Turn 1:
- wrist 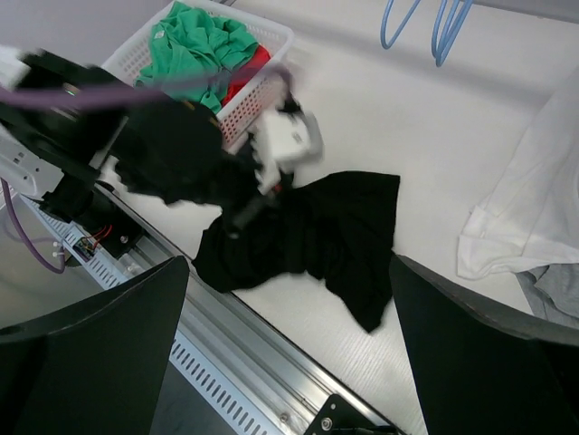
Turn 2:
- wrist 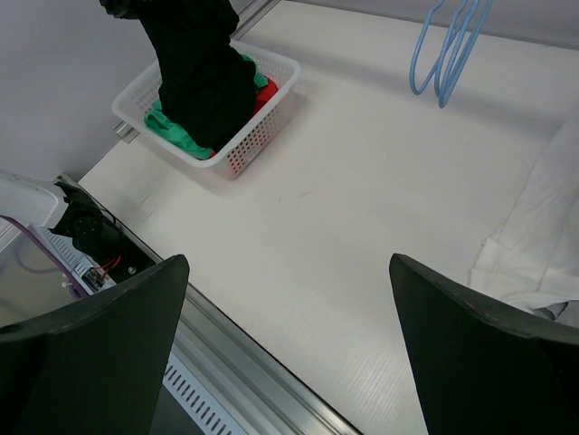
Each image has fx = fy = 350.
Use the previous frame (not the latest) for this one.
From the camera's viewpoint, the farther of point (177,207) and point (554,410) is point (177,207).
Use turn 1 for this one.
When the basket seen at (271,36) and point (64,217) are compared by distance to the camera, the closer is point (64,217).
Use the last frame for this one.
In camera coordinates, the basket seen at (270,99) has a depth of 59.9 centimeters.
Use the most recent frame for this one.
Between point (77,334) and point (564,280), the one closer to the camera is point (77,334).
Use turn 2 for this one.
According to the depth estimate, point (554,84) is 58.0 centimeters from the camera.
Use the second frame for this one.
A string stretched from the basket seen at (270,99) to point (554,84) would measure 47.3 centimeters.
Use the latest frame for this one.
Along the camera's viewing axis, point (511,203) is 50.5 centimeters out.
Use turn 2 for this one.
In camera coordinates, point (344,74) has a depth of 73.3 centimeters.
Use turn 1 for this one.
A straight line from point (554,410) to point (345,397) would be 41.7 centimeters long.
